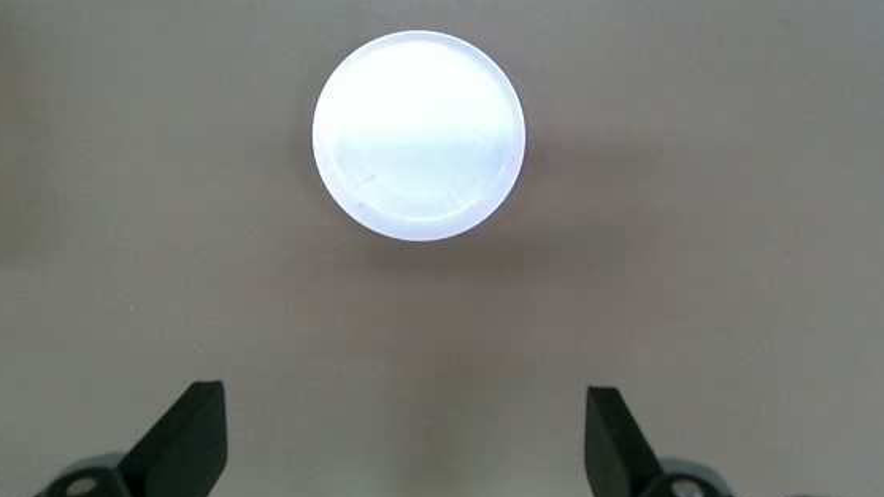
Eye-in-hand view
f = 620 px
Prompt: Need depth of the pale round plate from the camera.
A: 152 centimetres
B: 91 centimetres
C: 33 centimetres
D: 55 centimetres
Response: D

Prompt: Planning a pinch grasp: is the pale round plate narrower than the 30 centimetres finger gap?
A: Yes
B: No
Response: A

